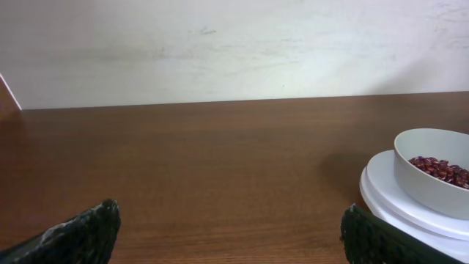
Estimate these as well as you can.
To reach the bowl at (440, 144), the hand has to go right.
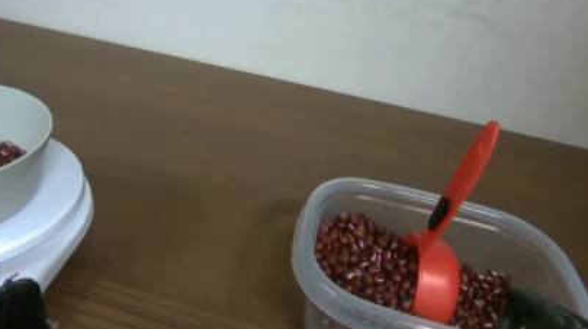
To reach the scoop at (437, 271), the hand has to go right.
